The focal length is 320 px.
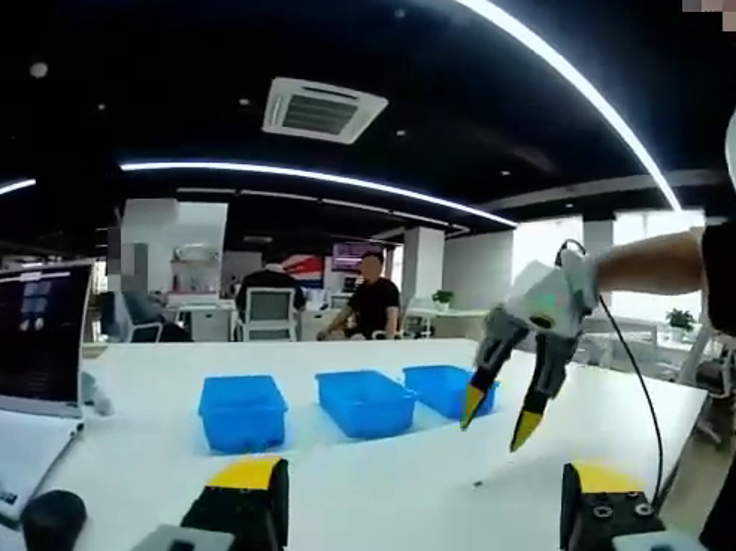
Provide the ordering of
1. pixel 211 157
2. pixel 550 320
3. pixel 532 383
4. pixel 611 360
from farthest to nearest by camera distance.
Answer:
pixel 211 157
pixel 611 360
pixel 532 383
pixel 550 320

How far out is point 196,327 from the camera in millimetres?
2821

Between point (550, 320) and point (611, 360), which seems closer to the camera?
point (550, 320)

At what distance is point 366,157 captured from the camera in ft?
11.715

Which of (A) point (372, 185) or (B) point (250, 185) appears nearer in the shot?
(A) point (372, 185)

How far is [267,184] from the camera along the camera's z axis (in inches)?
181.30

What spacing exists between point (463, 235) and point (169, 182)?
507.9cm

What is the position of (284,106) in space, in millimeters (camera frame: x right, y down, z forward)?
(-731, -1407, 2291)

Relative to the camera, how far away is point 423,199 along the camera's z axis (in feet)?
14.876

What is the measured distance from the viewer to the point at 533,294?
24.2 cm

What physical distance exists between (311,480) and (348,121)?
2.769m

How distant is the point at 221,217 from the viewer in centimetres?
395.3

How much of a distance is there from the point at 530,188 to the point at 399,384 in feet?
14.034

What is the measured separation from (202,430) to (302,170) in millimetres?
3814

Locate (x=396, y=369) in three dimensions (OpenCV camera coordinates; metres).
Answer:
(0.074, 0.254, 0.823)

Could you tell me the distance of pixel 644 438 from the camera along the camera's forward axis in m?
0.301

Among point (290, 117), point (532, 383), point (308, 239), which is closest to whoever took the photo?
point (532, 383)

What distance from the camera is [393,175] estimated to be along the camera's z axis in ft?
13.269

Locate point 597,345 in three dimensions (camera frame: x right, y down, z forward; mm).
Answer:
(1722, 483, 1873)

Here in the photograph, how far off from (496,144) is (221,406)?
332.2 centimetres

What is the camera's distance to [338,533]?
0.198 m

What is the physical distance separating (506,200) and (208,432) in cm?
487.7

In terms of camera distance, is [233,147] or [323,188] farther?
[323,188]
